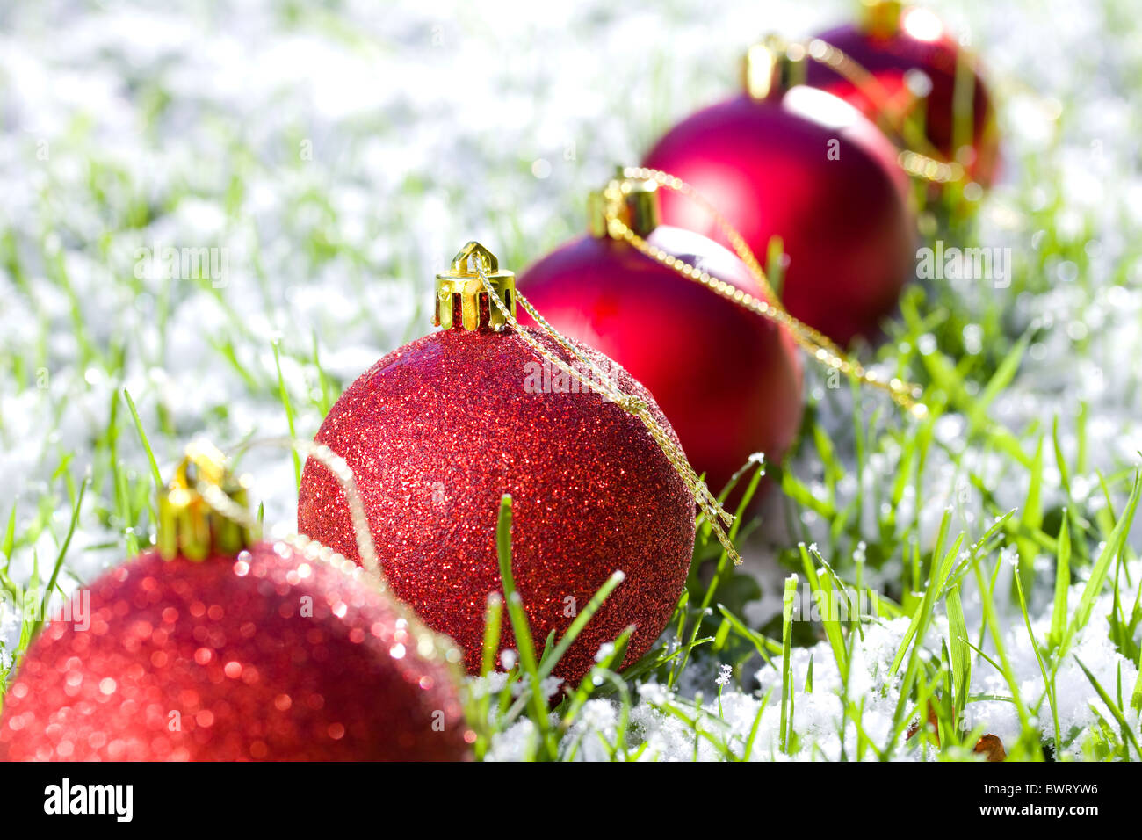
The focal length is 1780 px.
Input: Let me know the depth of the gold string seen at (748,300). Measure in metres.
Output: 0.325m
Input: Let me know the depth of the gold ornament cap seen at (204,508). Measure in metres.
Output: 0.234m
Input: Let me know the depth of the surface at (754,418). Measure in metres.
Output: 0.325m
